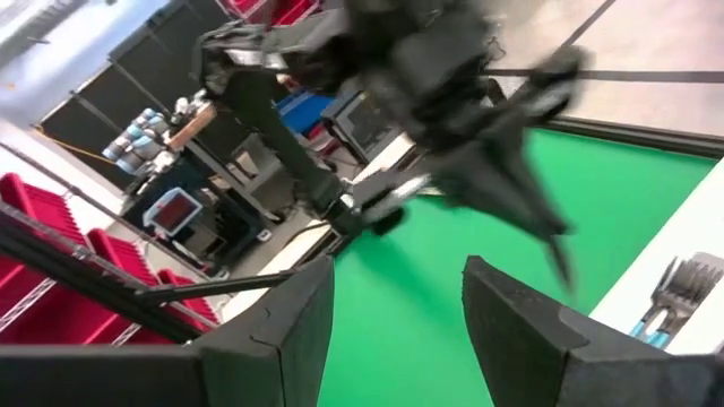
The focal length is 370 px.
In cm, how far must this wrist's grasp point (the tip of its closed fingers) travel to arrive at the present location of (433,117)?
15.6

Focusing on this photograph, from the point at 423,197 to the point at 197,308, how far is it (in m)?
1.59

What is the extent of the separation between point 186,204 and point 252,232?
0.58 m

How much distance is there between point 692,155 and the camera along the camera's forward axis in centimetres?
45.9

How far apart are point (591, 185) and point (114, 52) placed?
4.43 metres

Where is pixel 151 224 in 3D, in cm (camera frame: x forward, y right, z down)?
(264.0, -154.3, 13.5)

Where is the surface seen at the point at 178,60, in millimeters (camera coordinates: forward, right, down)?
(3793, -1936, -1522)

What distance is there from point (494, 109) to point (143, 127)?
3.13 m

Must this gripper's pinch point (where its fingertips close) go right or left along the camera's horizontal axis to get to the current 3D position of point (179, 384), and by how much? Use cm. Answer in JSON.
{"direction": "left", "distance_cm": 2.8}

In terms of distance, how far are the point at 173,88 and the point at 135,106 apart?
1.364 ft

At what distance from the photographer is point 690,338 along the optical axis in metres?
0.33

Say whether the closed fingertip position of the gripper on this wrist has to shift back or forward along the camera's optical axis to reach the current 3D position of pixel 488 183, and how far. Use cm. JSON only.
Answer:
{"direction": "forward", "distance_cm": 11.7}

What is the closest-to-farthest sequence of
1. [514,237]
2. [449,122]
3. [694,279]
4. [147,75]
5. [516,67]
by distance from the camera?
[449,122] < [694,279] < [514,237] < [516,67] < [147,75]

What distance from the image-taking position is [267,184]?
3.35 m

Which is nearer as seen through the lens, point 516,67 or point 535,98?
point 535,98

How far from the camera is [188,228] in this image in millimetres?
2913

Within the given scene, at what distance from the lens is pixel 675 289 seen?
1.189 ft

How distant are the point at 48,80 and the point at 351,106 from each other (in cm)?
335.7

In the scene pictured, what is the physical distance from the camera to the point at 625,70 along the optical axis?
1.92 m

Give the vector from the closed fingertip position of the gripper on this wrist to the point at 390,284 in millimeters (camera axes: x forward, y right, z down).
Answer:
(516, 37, 116)

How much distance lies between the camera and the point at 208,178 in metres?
2.86

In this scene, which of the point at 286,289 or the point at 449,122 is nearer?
the point at 286,289

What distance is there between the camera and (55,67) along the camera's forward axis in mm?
3656

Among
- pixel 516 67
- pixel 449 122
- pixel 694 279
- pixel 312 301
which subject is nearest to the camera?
pixel 312 301

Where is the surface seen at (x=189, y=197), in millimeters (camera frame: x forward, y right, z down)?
(2705, -1291, -64)

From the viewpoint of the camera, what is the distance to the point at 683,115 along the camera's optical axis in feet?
5.06
